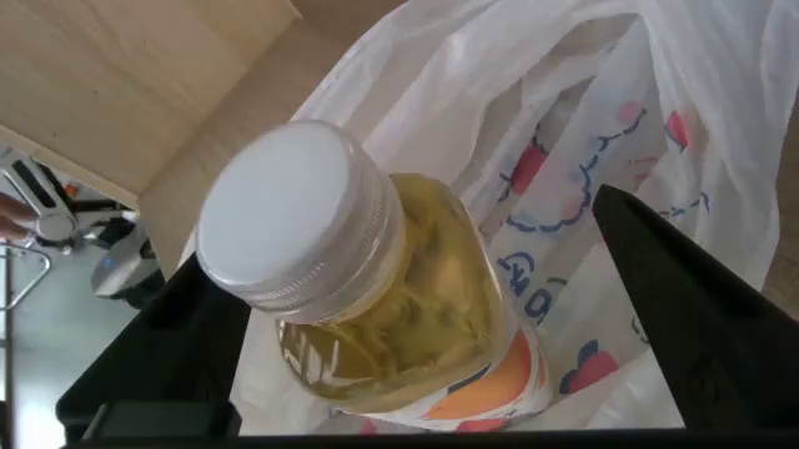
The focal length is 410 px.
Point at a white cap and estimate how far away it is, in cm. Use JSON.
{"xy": [301, 230], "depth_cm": 6.8}
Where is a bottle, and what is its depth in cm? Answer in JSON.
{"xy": [340, 243], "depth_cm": 6.7}
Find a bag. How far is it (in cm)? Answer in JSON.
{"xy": [533, 100], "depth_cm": 27.1}
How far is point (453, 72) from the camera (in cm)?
25.4
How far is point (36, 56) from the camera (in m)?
0.420
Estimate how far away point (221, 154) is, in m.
0.475
